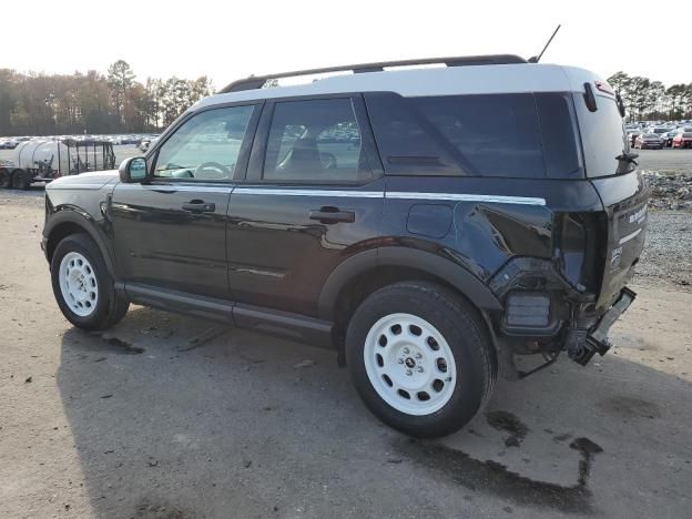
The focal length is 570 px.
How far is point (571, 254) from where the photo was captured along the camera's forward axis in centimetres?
284

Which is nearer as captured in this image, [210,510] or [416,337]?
[210,510]

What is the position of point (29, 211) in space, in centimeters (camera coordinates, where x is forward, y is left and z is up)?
(1498, 834, 127)

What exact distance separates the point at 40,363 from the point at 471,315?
3.35 m

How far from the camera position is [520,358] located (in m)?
4.38

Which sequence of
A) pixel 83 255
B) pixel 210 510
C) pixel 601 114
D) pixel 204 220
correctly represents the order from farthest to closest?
pixel 83 255
pixel 204 220
pixel 601 114
pixel 210 510

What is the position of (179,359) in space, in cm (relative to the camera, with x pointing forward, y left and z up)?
(450, 132, -79)

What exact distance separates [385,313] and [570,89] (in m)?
1.55

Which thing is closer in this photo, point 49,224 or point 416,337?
point 416,337

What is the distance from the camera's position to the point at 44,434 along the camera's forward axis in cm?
336

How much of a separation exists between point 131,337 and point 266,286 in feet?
6.07

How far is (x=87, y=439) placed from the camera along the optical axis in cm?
328

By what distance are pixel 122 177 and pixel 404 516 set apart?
10.9ft

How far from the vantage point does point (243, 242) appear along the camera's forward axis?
3847 millimetres

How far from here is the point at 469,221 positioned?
9.78ft

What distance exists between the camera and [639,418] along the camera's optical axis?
11.7 feet

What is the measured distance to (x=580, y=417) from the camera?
359cm

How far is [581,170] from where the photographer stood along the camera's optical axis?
2861 millimetres

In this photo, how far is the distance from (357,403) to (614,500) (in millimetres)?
1626

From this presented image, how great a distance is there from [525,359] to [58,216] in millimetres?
4147

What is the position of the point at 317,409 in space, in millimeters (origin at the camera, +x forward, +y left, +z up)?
(3692, 183, -975)

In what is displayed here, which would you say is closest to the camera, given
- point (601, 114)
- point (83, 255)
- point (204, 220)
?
point (601, 114)

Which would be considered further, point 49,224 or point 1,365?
point 49,224
